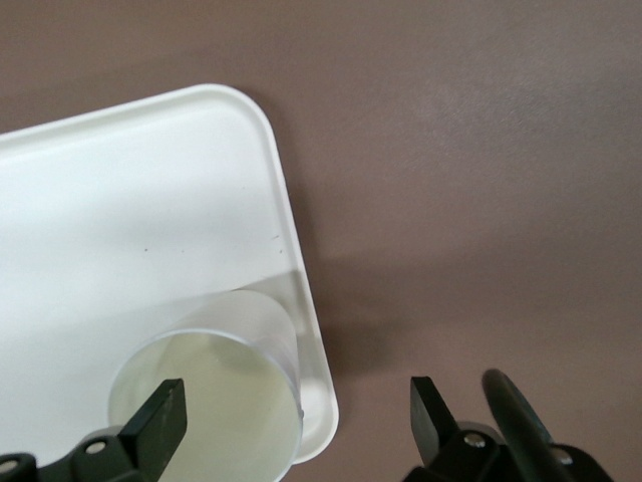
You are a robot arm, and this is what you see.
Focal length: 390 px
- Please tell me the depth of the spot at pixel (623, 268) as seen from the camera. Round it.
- 22cm.
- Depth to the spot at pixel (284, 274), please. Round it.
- 22cm.
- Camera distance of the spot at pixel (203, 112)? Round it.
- 21cm.
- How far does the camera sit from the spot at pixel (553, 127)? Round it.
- 21cm.
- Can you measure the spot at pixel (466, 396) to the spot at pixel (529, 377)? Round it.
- 4cm.
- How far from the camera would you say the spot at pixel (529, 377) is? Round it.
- 23cm.
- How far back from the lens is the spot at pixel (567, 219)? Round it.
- 21cm.
